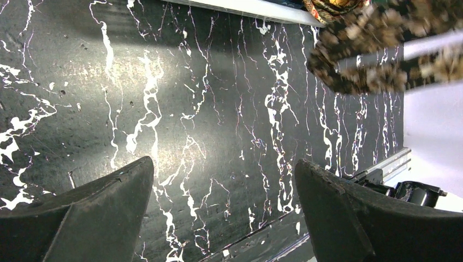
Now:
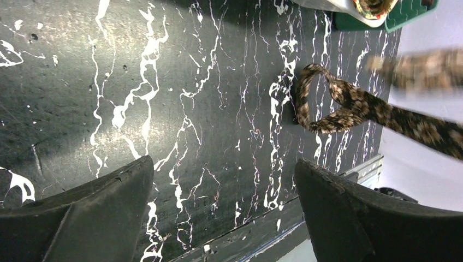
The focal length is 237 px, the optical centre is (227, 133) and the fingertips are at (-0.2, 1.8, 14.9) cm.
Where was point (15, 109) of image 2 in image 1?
[54, 147]
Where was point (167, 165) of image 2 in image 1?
[177, 179]
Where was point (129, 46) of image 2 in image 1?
[133, 86]
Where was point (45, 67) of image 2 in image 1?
[72, 113]
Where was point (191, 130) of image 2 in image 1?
[194, 146]
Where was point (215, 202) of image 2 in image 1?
[227, 209]
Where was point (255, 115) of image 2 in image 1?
[254, 126]
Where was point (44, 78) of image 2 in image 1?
[72, 121]
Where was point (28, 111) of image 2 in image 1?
[63, 147]
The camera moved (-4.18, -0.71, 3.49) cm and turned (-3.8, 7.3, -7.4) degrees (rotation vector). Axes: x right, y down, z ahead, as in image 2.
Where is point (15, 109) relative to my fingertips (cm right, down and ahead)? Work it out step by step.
In image 1: (54, 147)
Lens distortion: small
Corrected for the turn = (54, 147) rotated by (3.8, -7.3, 7.4) degrees = (3, 105)
Shift in x = 3 - 15 = -12 px
Pixels from centre = 3 - 227 = -224 px
Depth = (focal length * move right - pixels from centre * move ahead) / shift = (237 * (-4.18) - (-224) * 3.49) / (-12) = (-990.66 - (-781.76)) / (-12) = -208.9 / (-12) = 17.4 cm
Right of the camera ~ -15.8 cm
Down from the camera ~ -1.7 cm
From the fingertips = (right, down, depth) - fingertips = (-15.8, -1.7, 17.4) - (-0.2, 1.8, 14.9) = (-15.6, -3.5, 2.5) cm
Between the fingers? no
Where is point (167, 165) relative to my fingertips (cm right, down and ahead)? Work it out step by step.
In image 1: (177, 179)
Lens distortion: small
Corrected for the turn = (177, 179) rotated by (3.8, -7.3, 7.4) degrees = (140, 155)
Shift in x = 140 - 167 = -27 px
Pixels from centre = 140 - 227 = -87 px
Depth = (focal length * move right - pixels from centre * move ahead) / shift = (237 * (-4.18) - (-87) * 3.49) / (-27) = (-990.66 - (-303.63)) / (-27) = -687.03 / (-27) = 25.4 cm
Right of the camera = (x - centre x) * depth / focal length = (167 - 227) * 25.4 / 237 = -6.4 cm
Down from the camera = (y - centre y) * depth / focal length = (165 - 133) * 25.4 / 237 = 3.4 cm
From the fingertips = (right, down, depth) - fingertips = (-6.4, 3.4, 25.4) - (-0.2, 1.8, 14.9) = (-6.2, 1.6, 10.5) cm
Between the fingers? no
